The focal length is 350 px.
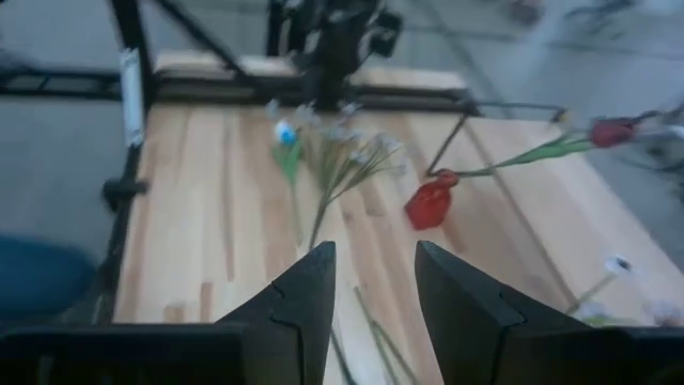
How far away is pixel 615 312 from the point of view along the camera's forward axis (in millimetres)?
398

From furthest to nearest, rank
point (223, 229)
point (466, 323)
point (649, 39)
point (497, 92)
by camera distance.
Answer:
point (649, 39) → point (497, 92) → point (223, 229) → point (466, 323)

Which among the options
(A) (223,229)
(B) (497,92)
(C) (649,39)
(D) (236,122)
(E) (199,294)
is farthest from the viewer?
(C) (649,39)

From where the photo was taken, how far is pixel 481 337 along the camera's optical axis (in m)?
0.066

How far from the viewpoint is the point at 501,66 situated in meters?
3.030

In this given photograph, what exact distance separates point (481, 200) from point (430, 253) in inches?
25.27

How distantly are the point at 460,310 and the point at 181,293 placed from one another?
1.504 ft

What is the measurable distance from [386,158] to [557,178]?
11.73 inches

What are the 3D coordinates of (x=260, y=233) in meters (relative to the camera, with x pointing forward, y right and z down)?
(0.534, -0.127, 0.060)

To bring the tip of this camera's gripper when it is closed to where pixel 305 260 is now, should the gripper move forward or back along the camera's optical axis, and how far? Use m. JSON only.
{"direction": "back", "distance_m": 0.019}

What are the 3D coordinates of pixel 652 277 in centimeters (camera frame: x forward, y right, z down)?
(44.7, 40.3, 10.8)

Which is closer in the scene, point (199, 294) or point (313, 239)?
point (199, 294)

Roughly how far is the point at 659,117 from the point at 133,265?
3727 millimetres

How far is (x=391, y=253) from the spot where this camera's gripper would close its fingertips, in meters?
0.463

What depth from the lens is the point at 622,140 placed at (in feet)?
1.338

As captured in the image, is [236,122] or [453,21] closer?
[236,122]

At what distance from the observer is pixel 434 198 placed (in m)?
0.561

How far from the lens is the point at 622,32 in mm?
4163

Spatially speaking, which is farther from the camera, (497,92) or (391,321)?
(497,92)

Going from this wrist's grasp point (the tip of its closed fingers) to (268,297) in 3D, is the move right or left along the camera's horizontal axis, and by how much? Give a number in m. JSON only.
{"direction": "left", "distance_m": 0.025}

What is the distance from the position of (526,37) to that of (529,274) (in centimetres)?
374.8

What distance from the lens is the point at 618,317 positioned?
0.395m

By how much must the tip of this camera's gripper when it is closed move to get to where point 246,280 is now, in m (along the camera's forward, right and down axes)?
(0.374, -0.145, 0.102)

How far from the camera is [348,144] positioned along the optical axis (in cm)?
70.1

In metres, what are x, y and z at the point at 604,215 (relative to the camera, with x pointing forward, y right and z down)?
(0.504, 0.383, 0.031)

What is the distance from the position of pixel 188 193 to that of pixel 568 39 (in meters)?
4.475

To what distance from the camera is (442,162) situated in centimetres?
73.4
